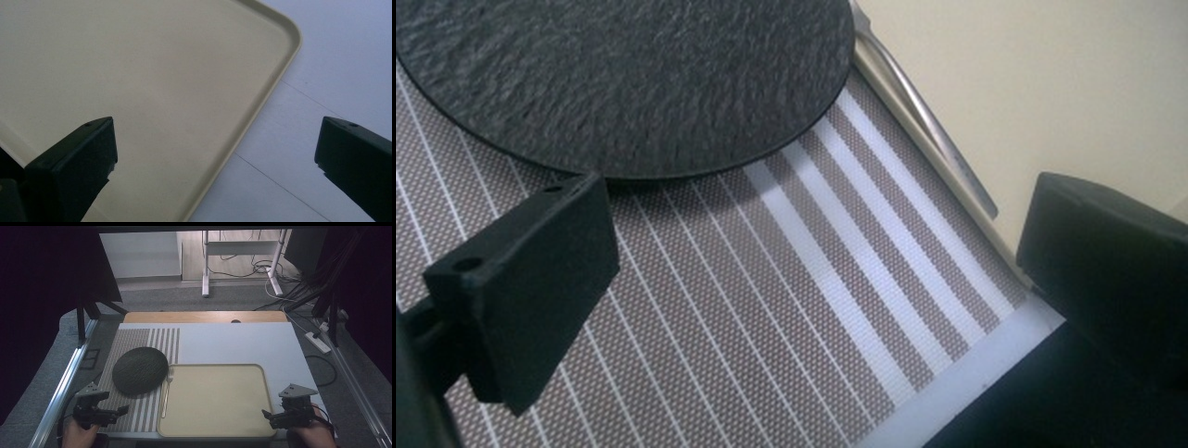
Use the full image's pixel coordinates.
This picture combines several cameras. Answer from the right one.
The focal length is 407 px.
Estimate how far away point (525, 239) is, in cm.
6.1
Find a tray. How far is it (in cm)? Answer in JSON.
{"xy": [1050, 84], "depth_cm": 25.9}
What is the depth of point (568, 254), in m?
0.070
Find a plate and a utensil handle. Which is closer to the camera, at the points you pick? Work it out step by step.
Plate: pixel (628, 75), depth ≈ 18.6 cm
Utensil handle: pixel (929, 120), depth ≈ 22.7 cm
Depths: 18.6 < 22.7
Closer: plate
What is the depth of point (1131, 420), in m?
0.178
